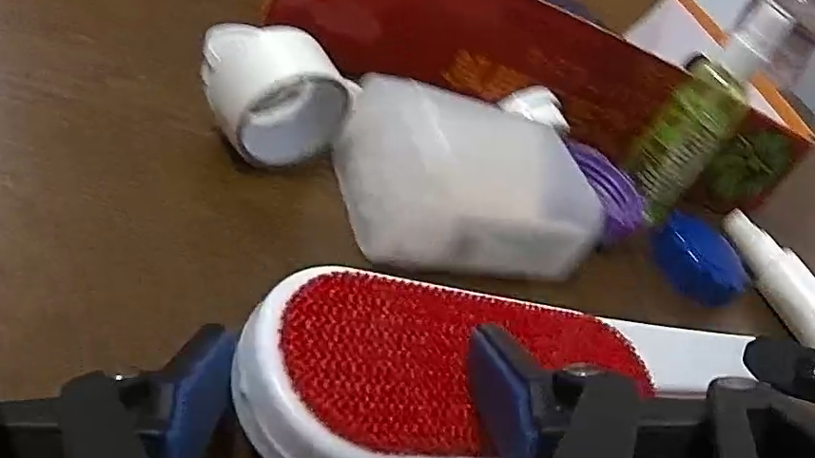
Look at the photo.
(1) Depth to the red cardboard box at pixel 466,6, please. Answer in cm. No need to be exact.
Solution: 31 centimetres
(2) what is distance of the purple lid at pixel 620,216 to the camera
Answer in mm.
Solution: 297 millimetres
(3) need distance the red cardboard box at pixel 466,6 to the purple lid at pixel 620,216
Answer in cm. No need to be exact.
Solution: 12 centimetres
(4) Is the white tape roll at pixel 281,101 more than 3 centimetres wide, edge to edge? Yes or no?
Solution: Yes
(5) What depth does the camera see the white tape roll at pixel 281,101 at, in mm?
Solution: 251 millimetres
